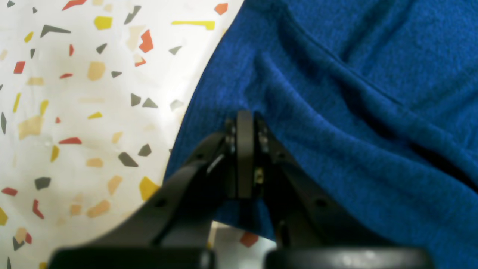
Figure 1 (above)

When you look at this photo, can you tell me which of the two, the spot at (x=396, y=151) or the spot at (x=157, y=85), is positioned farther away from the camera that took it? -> the spot at (x=157, y=85)
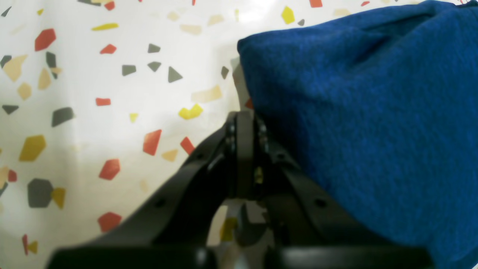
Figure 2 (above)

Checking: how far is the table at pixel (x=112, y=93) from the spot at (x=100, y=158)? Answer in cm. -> 3cm
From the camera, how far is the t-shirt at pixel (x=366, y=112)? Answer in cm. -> 10cm
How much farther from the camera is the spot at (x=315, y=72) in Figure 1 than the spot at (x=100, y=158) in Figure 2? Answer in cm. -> 3cm
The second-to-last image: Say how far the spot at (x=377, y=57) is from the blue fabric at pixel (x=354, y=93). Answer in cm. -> 3cm
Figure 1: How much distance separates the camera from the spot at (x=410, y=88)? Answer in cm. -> 12cm
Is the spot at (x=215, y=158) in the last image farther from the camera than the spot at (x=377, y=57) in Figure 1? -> no
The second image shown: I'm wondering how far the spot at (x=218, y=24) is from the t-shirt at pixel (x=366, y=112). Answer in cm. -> 10cm
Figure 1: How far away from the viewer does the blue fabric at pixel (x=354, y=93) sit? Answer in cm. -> 12cm
